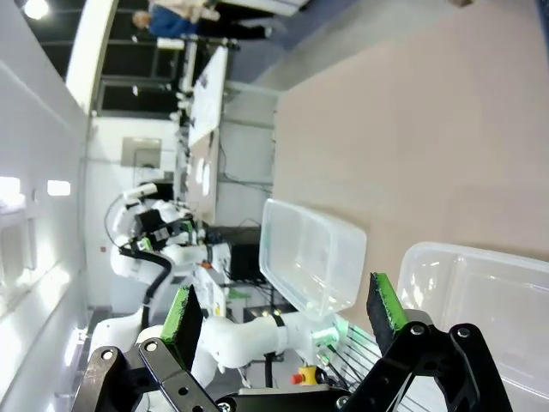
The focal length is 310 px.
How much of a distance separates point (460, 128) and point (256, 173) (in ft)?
9.644

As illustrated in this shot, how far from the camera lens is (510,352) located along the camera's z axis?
0.988 ft

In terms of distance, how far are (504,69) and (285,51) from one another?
2.889 meters

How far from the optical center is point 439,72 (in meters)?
0.423

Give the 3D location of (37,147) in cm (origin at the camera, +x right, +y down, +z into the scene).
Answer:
(-236.9, -64.8, 241.2)

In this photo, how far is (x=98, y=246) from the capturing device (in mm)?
4178

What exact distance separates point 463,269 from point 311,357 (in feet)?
2.089

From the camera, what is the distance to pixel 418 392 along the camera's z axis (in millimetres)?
457

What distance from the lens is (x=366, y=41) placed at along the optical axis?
5.734 feet

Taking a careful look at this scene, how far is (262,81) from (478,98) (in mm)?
3274

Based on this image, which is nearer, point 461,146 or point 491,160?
point 491,160

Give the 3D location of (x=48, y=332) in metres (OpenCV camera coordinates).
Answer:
(-2.579, 1.369, 2.683)

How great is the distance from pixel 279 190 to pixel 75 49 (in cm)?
423.8

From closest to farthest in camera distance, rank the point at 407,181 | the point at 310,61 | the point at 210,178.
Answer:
1. the point at 407,181
2. the point at 210,178
3. the point at 310,61

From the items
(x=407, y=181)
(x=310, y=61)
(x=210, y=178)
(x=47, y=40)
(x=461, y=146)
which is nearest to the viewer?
(x=461, y=146)

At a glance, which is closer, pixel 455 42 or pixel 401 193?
pixel 455 42

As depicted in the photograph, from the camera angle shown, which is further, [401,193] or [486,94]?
[401,193]

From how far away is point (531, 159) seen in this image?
0.962 feet

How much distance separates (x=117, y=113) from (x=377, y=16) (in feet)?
12.401

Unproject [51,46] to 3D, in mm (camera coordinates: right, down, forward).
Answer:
(-3133, -2323, 3105)

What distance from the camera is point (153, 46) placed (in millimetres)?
3939

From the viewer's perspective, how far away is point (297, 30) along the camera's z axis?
8.495 feet

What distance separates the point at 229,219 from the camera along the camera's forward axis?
3261 mm
